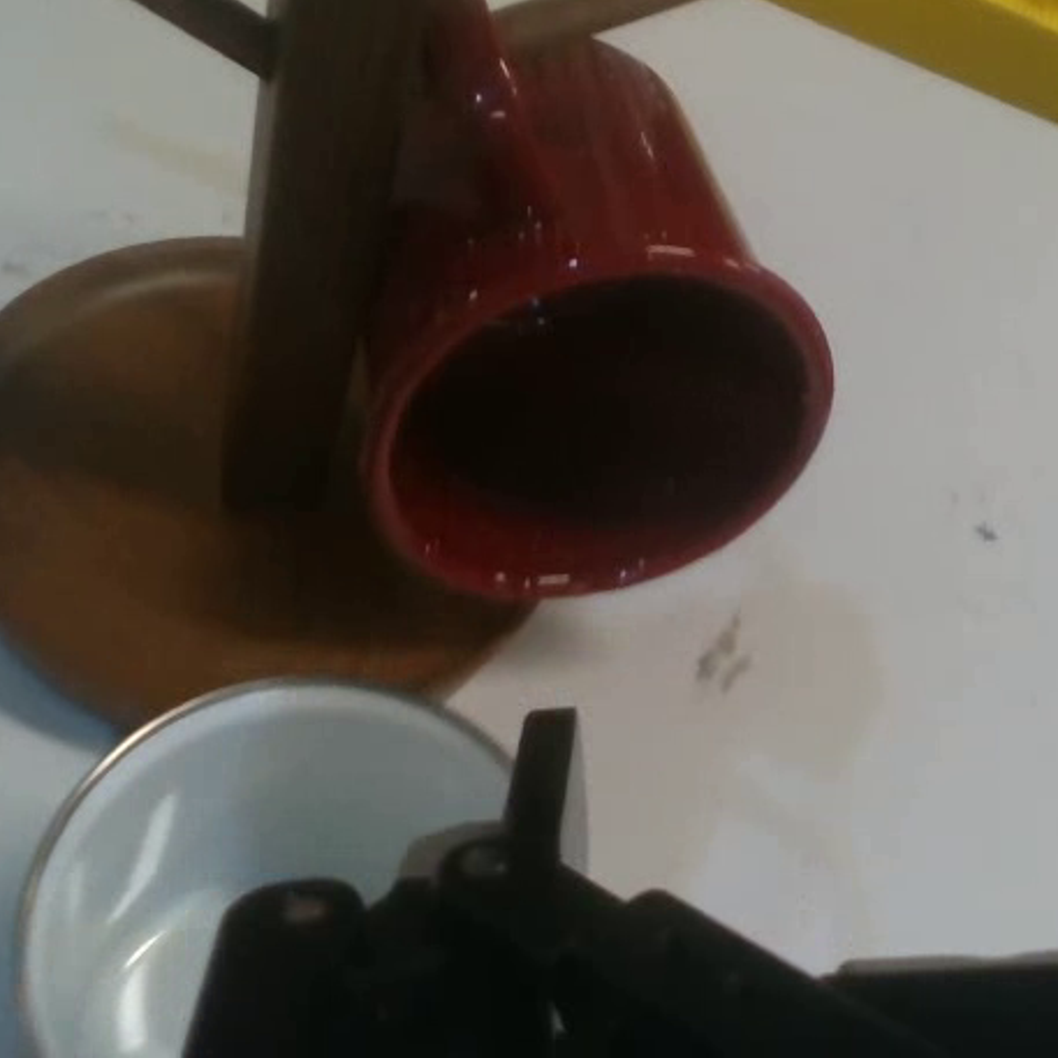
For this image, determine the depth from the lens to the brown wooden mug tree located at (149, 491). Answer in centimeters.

32.2 centimeters.

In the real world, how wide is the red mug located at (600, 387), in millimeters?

86 millimeters.

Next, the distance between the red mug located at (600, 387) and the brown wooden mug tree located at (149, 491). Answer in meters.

0.108 meters.

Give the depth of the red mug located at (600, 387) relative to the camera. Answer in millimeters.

344 millimeters.

